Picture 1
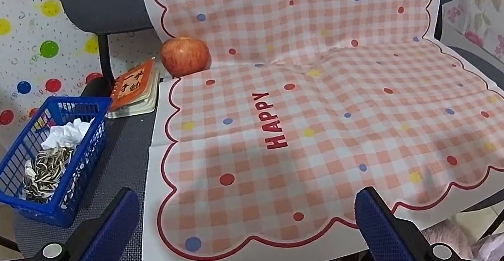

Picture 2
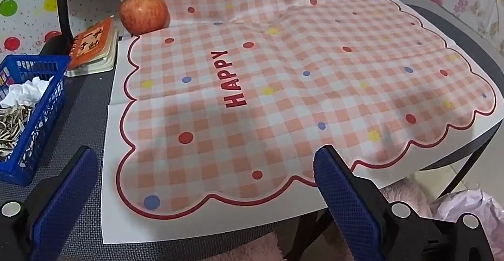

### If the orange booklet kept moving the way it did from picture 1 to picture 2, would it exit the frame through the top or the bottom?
the top

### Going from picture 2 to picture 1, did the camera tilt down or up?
up

